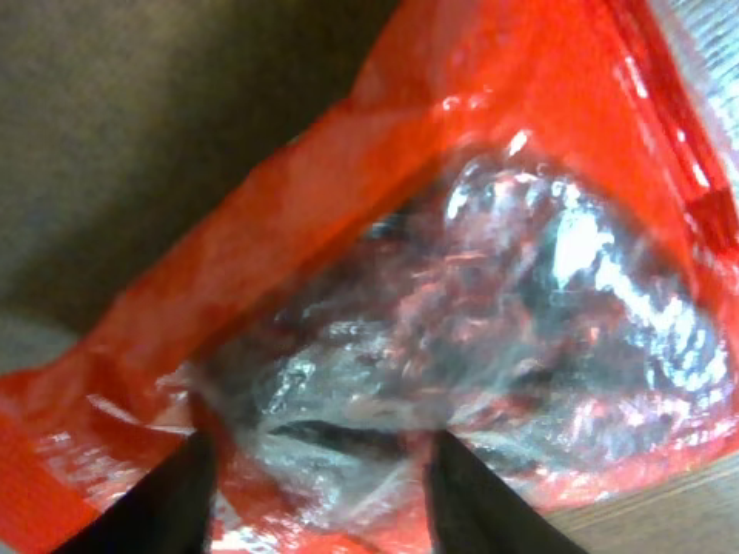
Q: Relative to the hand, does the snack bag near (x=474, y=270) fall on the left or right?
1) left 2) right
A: 2)
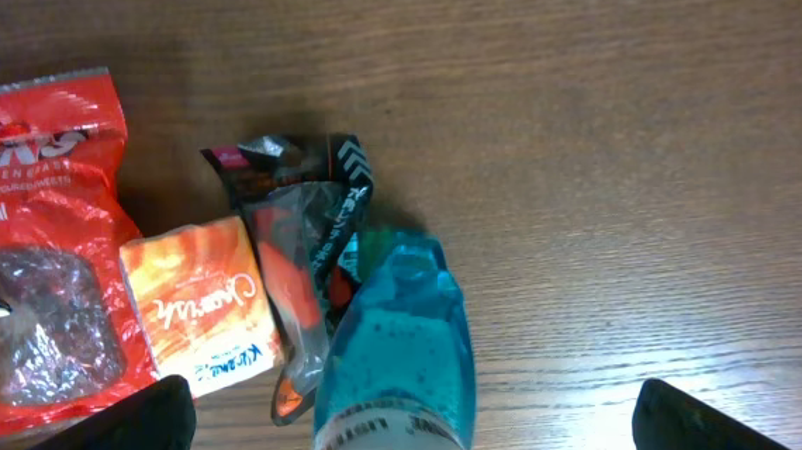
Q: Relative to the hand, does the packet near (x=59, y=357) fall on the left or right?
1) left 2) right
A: 1)
